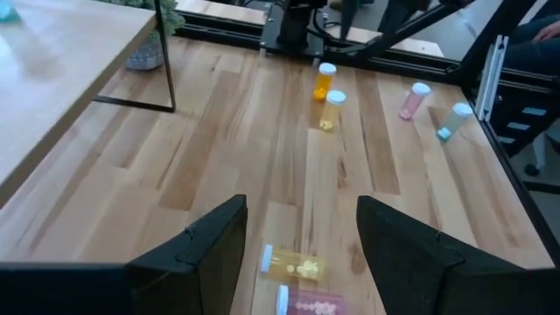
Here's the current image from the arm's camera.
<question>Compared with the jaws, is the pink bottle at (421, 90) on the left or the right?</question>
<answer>right</answer>
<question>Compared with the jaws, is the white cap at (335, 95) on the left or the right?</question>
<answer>right</answer>
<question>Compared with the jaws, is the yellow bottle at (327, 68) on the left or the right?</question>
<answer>right</answer>
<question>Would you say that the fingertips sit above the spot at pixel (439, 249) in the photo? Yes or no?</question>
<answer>yes</answer>
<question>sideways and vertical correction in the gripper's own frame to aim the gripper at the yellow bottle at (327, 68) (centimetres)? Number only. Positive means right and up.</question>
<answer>[6.1, 3.8]</answer>
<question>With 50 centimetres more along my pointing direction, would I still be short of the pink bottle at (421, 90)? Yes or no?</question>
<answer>no</answer>
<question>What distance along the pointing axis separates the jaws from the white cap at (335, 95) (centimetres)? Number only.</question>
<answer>31.9</answer>
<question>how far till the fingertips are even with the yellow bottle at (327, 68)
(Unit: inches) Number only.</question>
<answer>14.8</answer>
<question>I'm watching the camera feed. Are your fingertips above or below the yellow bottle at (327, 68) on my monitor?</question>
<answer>below</answer>
